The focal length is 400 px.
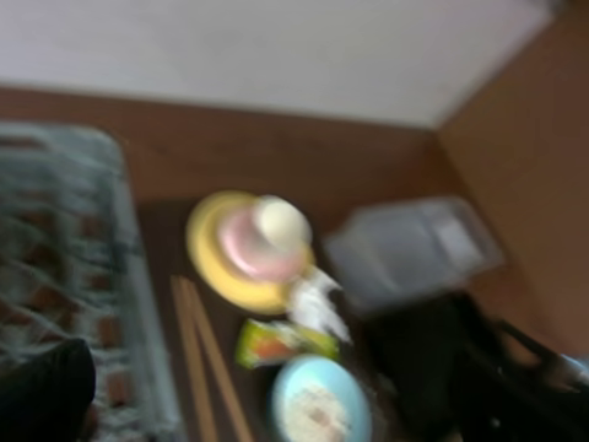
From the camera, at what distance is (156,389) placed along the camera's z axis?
0.361 m

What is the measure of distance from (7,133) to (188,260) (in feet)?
0.828

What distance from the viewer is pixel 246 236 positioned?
52.1 cm

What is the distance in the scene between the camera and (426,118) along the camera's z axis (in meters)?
1.092

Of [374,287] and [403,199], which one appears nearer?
[374,287]

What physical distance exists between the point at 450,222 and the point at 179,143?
53.4 cm

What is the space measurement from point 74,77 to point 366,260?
1.751 feet

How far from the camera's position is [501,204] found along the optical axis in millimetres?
994

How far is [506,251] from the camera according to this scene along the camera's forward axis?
3.181 ft

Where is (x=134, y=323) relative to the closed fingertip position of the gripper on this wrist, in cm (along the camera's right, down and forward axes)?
(-15.4, 6.9, 29.5)

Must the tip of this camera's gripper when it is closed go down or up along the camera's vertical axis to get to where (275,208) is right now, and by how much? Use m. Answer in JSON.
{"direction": "up", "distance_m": 0.051}

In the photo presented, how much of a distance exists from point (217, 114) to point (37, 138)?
1.168ft

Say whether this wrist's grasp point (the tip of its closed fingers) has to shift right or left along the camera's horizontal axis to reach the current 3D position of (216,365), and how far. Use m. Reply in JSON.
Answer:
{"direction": "left", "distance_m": 0.087}

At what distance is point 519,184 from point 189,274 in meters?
0.814

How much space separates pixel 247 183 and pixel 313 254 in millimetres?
161

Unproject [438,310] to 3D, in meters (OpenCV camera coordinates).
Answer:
(0.254, 0.158, 0.722)

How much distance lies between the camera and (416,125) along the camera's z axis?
3.619 feet

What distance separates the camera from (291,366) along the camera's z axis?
48.2 centimetres

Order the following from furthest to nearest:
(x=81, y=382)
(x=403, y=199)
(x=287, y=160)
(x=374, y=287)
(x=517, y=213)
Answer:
(x=517, y=213)
(x=403, y=199)
(x=287, y=160)
(x=374, y=287)
(x=81, y=382)

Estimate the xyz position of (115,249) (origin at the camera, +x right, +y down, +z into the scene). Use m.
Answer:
(-0.200, 0.032, 0.434)

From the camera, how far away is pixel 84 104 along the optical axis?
1.915 feet

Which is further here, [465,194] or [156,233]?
[465,194]

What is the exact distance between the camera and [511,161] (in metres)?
0.974

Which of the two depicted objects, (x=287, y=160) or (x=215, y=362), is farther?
(x=287, y=160)

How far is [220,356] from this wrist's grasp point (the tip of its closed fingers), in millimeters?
417

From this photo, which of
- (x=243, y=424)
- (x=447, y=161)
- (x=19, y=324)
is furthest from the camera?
(x=447, y=161)

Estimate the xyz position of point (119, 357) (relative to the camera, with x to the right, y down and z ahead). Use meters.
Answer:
(-0.185, 0.145, 0.408)
